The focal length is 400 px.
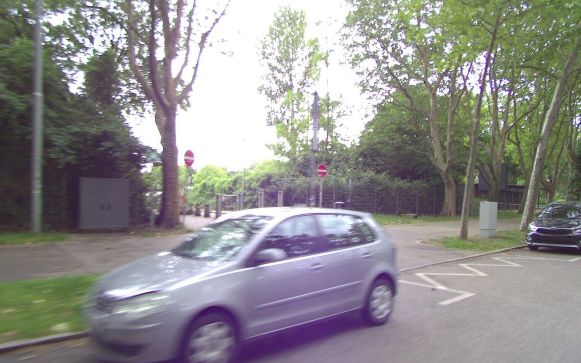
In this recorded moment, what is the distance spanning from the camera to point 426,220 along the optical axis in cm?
2310

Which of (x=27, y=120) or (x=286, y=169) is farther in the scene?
(x=286, y=169)

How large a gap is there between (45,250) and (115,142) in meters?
4.90

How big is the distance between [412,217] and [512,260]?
14.0 m

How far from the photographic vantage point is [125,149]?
1235 centimetres

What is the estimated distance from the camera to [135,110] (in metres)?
26.8

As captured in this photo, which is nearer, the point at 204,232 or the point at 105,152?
the point at 204,232

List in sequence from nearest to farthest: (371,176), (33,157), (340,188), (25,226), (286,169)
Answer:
1. (33,157)
2. (25,226)
3. (340,188)
4. (371,176)
5. (286,169)

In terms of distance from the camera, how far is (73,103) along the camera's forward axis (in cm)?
1548

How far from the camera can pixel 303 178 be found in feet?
82.7

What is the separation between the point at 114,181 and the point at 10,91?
3.86m

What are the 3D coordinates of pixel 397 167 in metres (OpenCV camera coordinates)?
(8.74, -1.07, 33.17)

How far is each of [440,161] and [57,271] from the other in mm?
27463

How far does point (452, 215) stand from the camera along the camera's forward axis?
27510 mm

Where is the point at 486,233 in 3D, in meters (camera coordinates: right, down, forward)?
(7.93, 2.05, 16.38)

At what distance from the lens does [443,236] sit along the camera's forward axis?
50.0ft

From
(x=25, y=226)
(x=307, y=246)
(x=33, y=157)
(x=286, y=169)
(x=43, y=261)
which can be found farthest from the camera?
(x=286, y=169)

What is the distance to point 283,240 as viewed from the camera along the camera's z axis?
17.1 feet

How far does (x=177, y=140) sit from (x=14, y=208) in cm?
554

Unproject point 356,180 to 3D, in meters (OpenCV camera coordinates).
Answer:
(4.10, -0.04, 24.81)

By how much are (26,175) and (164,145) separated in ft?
14.2

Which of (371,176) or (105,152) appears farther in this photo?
(371,176)

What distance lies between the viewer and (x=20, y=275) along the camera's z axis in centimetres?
662
